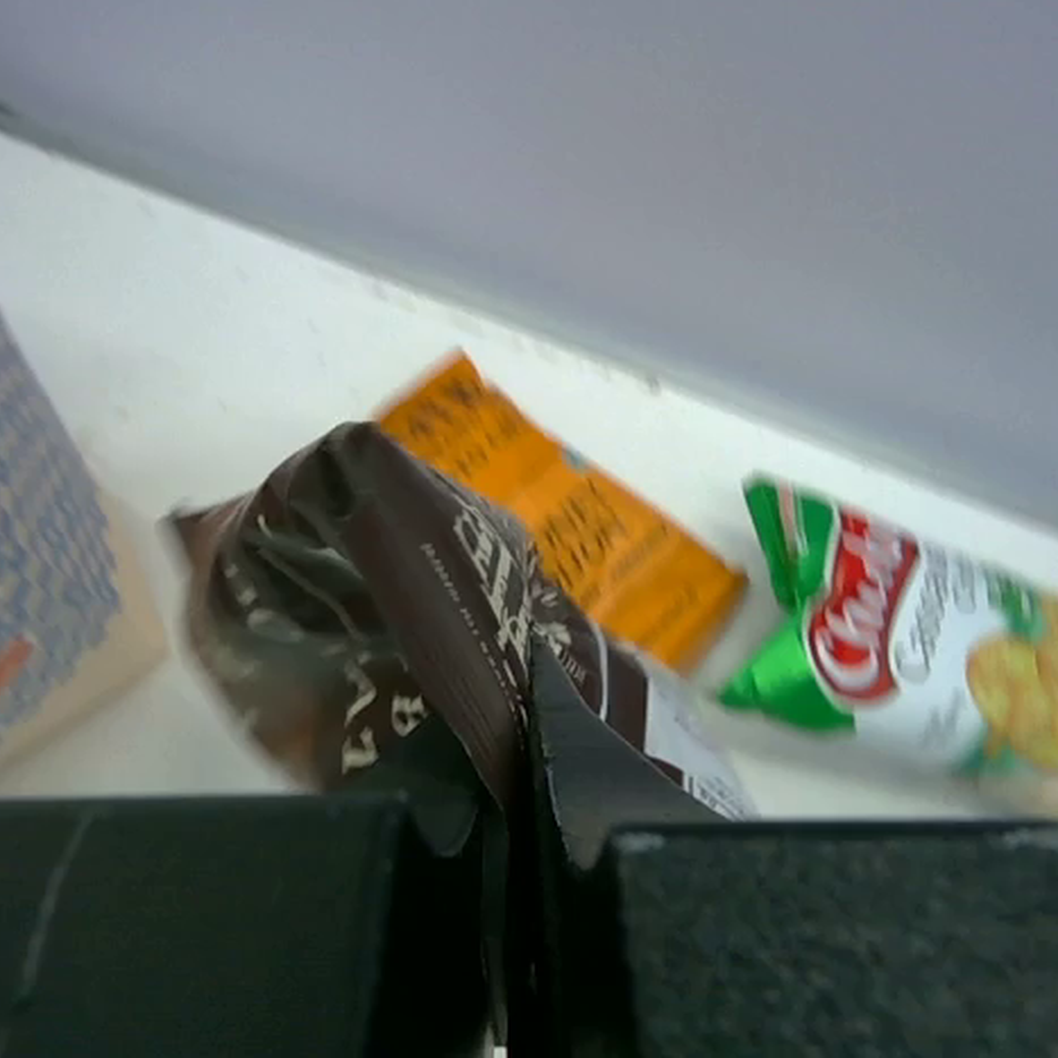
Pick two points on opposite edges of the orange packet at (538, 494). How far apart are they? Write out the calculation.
Actual size ~ 26.7 cm
Edge pixels: (405, 392), (719, 634)
Size in pixels = sqrt((719 - 405)**2 + (634 - 392)**2) = 396 px
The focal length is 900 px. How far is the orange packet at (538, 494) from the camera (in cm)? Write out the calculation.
Depth = focal length * actual size / size in pixels = 900 * 26.7 / 396 = 60.7 cm
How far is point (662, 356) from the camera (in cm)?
70.3
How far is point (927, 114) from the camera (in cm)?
49.2
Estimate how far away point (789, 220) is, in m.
0.578
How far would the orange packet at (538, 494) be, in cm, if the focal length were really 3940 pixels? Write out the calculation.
Depth = focal length * actual size / size in pixels = 3940 * 26.7 / 396 = 265.7 cm
